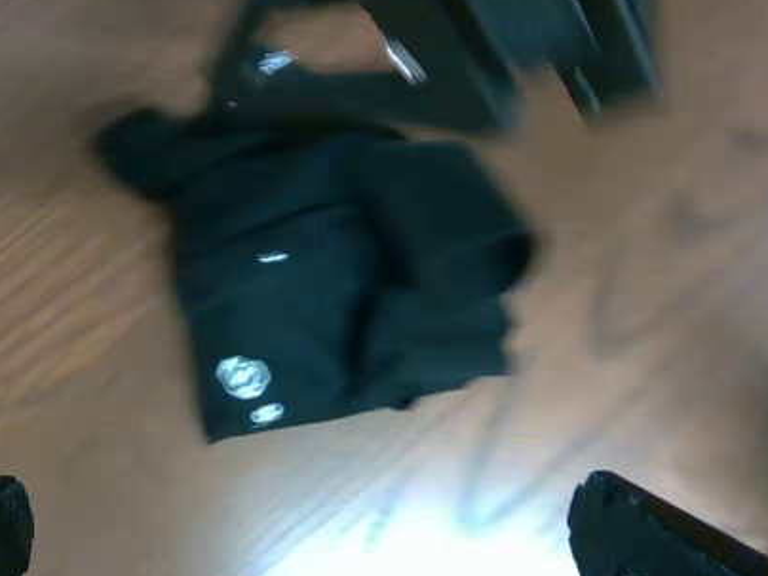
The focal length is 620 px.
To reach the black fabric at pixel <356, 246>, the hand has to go right.
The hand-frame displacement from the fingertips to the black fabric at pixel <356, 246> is 1.1 inches right, 1.8 inches down and 8.5 inches forward.
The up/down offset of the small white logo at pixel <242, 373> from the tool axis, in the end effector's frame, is 4.2 inches down.
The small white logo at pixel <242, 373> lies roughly 8.8 inches from the fingertips.
